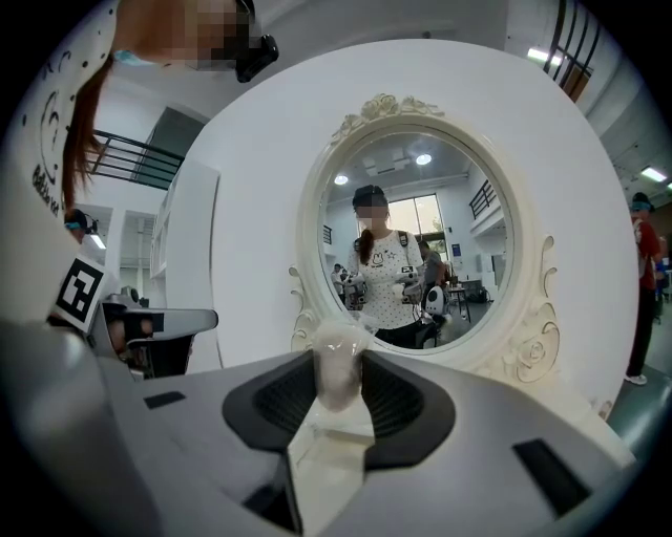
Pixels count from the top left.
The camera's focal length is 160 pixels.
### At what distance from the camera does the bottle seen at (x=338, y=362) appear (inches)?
~4 in.

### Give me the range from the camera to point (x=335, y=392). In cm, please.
~10 cm.

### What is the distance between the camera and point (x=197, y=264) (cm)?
~70 cm.

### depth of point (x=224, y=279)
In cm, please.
~69 cm.

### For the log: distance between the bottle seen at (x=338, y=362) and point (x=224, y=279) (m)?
~0.82 m.

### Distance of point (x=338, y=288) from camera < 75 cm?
Yes.

